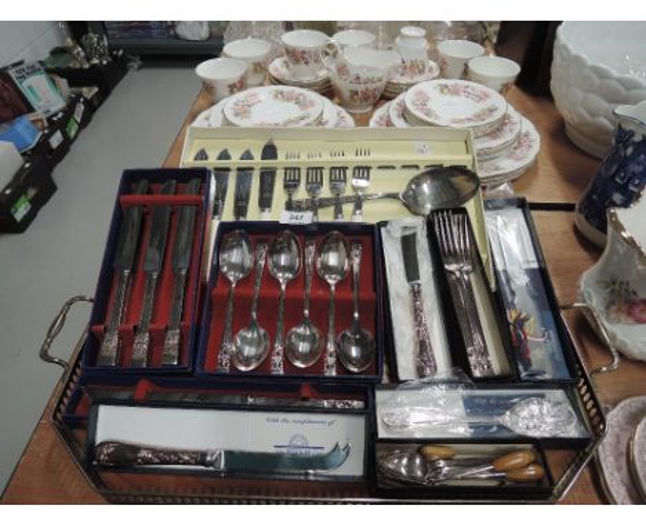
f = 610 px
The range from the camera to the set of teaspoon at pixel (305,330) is 0.627 m.
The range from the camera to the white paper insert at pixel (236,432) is 0.532 m.
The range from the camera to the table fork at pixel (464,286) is 0.638 m.
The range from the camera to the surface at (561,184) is 0.812 m.
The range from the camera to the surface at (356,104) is 0.911 m.
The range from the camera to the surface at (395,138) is 0.799 m.
